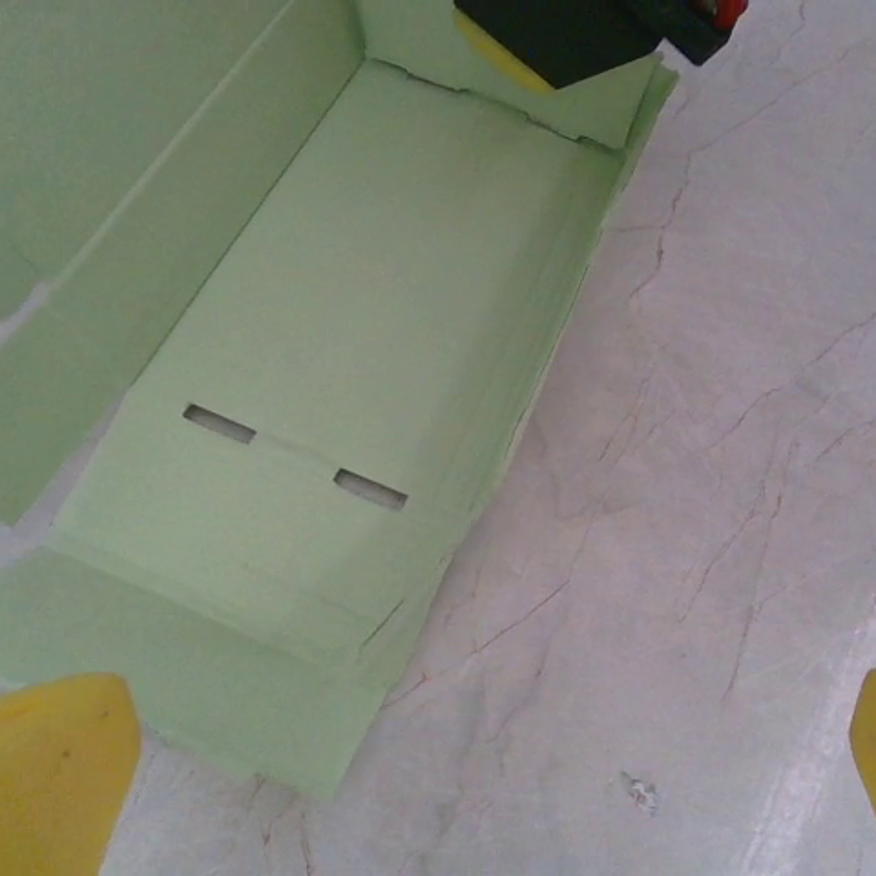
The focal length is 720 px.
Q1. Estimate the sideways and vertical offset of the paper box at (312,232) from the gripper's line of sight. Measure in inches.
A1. left 2.2, then up 1.3

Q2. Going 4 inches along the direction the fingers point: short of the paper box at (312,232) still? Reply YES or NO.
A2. YES

